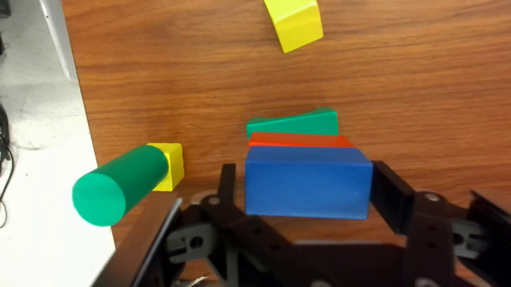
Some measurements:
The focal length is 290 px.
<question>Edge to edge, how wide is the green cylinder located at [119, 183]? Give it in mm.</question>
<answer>Something like 29 mm.</answer>
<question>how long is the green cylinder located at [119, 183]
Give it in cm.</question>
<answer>I'd guess 6.5 cm.</answer>
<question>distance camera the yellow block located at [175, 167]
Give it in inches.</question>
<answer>The yellow block located at [175, 167] sits about 8.6 in away.</answer>
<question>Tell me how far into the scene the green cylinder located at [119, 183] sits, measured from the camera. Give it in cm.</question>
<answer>14.9 cm, roughly.</answer>
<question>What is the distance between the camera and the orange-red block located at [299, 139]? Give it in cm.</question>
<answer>17.6 cm or so.</answer>
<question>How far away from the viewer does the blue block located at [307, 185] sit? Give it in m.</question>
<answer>Close to 0.139 m.</answer>
